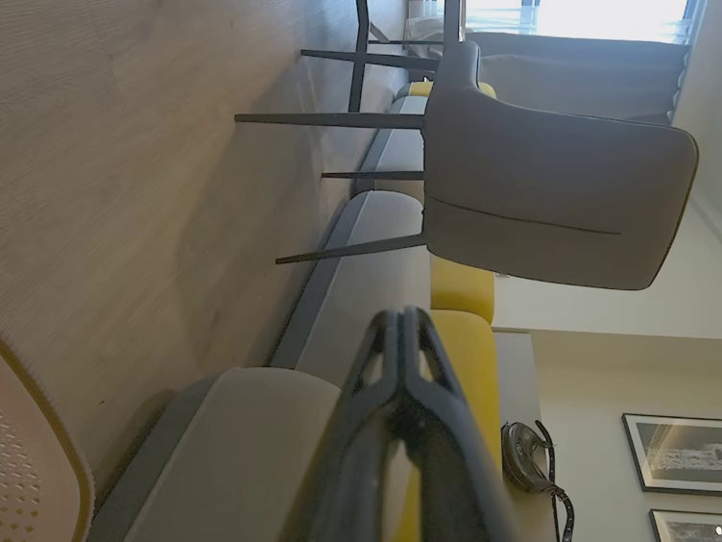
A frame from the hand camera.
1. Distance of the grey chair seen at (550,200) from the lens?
Roughly 0.954 m from the viewpoint.
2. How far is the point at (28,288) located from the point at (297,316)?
Roughly 0.780 m in a straight line.
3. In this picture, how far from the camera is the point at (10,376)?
It's roughly 0.412 m from the lens.
